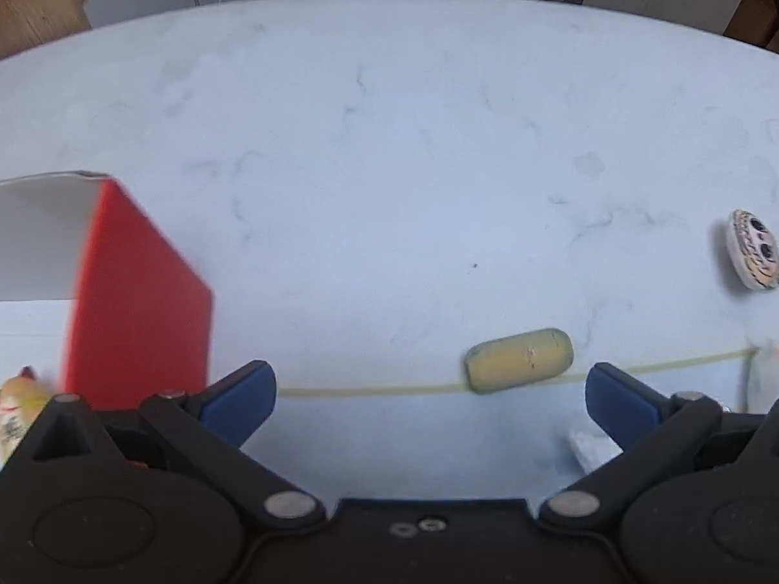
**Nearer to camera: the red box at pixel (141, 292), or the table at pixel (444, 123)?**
The nearer one is the red box.

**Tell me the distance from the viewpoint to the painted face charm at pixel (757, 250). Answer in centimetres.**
About 23.7 cm from the camera.

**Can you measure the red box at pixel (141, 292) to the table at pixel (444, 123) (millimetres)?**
About 208 mm.

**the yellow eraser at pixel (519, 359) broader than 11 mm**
yes

